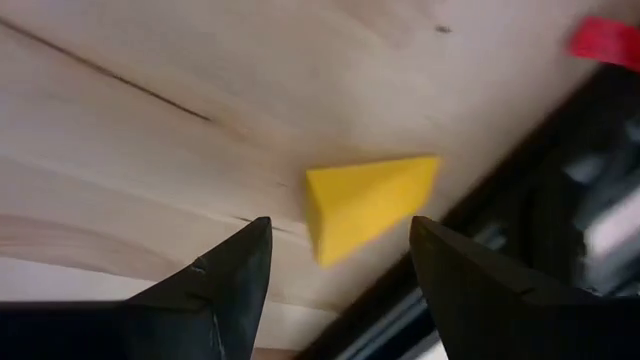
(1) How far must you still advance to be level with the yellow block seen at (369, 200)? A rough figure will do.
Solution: 21 millimeters
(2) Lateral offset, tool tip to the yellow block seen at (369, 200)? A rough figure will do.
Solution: 9 millimeters to the right
